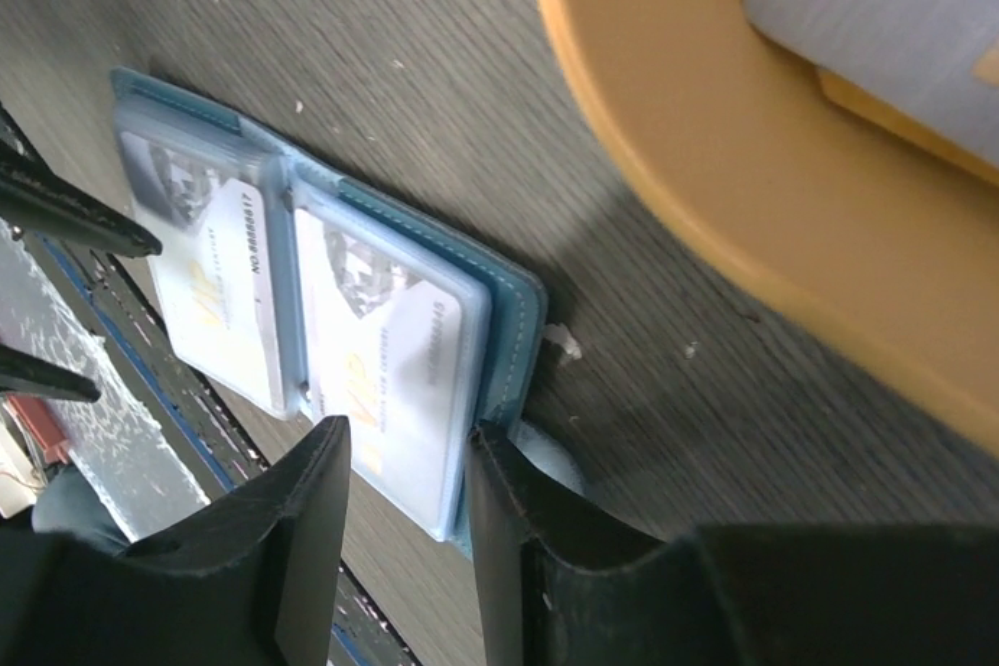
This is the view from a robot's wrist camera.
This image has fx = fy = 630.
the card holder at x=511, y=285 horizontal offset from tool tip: 2 centimeters to the right
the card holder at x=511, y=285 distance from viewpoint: 12 centimeters
